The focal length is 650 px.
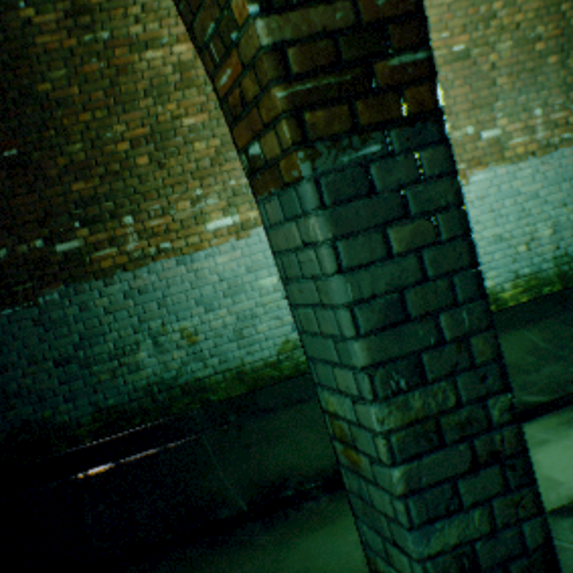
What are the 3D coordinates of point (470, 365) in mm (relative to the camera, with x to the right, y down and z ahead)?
(511, 223, 1974)

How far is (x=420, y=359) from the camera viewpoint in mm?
1921

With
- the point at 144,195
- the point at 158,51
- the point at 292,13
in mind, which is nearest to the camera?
the point at 292,13

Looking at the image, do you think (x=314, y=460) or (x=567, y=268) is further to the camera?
(x=567, y=268)

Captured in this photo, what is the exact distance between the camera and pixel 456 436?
1.95 meters

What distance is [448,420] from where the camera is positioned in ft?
6.39

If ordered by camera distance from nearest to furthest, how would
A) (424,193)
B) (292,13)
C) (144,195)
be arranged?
(292,13), (424,193), (144,195)

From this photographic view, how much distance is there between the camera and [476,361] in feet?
6.50

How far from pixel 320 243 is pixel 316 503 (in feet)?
13.5

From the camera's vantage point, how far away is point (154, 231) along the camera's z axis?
6589mm

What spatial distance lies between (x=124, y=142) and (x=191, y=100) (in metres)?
0.81

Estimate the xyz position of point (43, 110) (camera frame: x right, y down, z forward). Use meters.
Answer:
(-2.32, -1.68, 5.83)

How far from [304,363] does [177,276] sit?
1.68 meters

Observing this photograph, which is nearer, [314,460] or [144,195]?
[314,460]

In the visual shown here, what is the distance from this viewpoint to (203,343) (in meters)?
6.77

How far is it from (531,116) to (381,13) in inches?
269

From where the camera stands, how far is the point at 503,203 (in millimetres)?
7976

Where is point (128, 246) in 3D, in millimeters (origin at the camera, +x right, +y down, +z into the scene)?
(-1646, -421, 6502)

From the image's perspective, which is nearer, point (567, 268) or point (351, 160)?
point (351, 160)

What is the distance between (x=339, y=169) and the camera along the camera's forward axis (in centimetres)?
184

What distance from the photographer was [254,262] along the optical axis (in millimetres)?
6964

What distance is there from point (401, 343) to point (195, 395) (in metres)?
5.09

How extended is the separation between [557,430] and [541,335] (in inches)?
77.6
